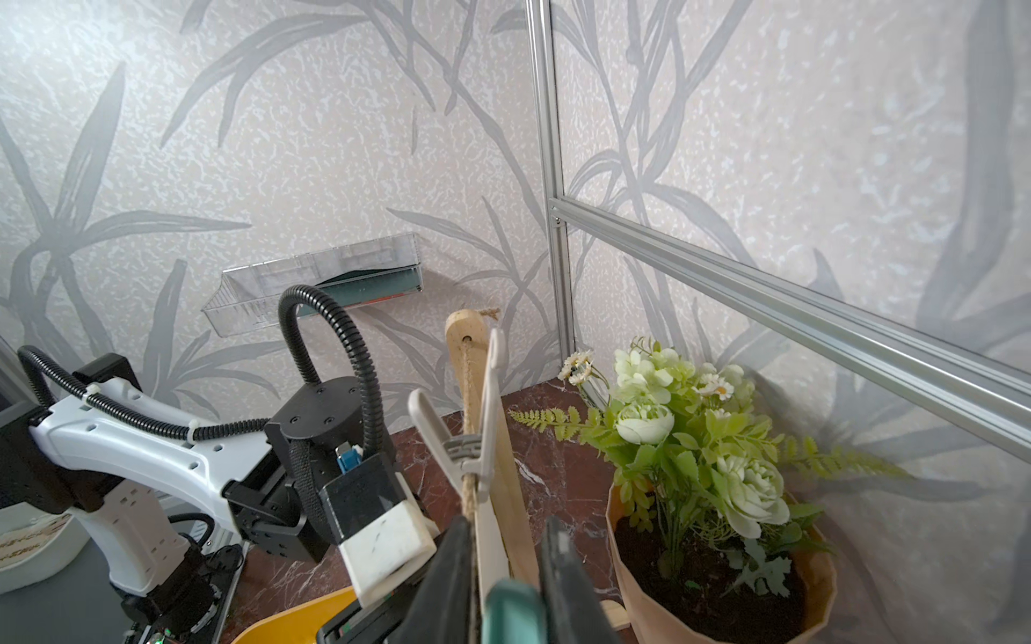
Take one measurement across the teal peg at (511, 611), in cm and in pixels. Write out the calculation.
True size ≈ 1.2 cm
Edges: (483, 611), (545, 611)
Size in the image = 545 − 483 = 62 px
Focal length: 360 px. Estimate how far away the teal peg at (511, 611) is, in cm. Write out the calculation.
Distance = focal length × true size ÷ size in the image = 360 × 1.2 ÷ 62 = 7.0 cm
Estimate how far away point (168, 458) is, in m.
0.28
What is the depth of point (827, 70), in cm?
27.1
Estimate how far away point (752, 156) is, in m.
0.35
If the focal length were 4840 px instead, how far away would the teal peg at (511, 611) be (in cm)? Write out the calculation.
Distance = focal length × true size ÷ size in the image = 4840 × 1.2 ÷ 62 = 93.7 cm
